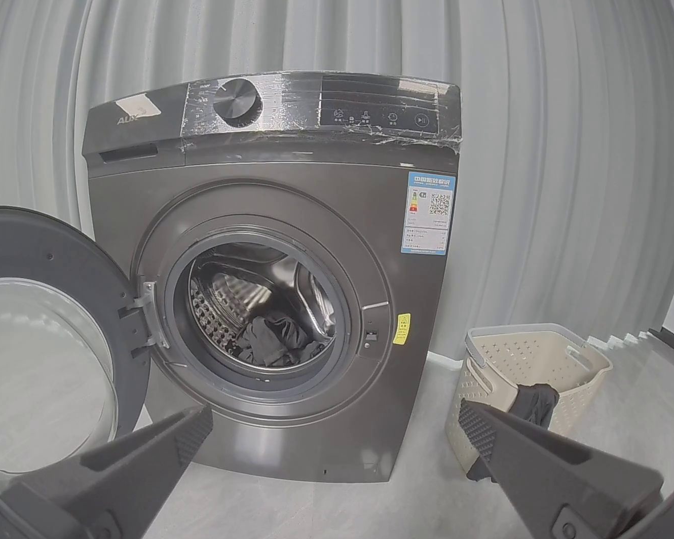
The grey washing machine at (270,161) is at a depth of 0.326 m.
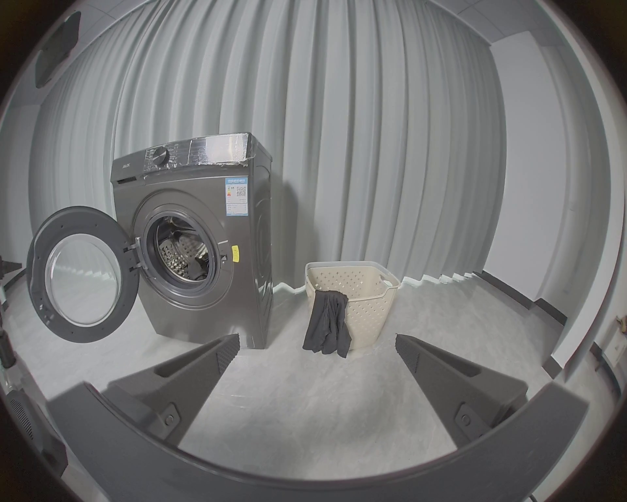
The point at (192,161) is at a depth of 0.390 m.
